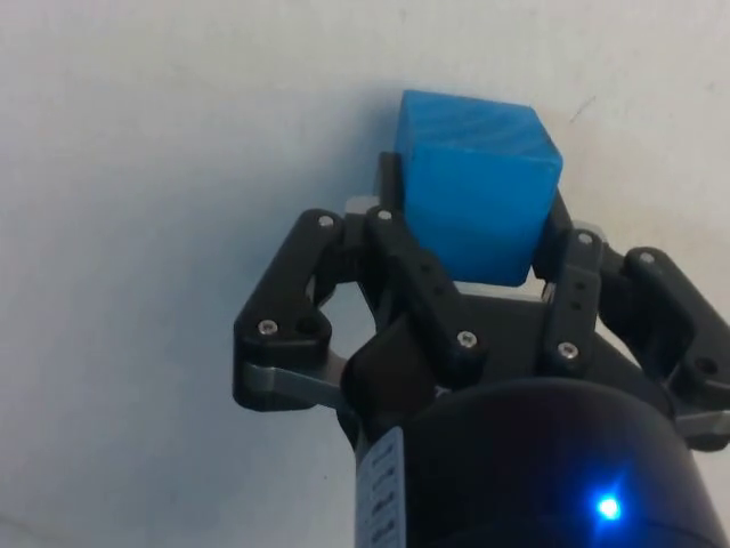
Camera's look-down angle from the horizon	59 degrees
